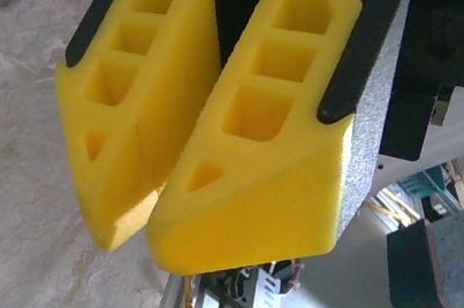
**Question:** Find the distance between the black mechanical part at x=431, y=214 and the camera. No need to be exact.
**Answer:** around 111 cm

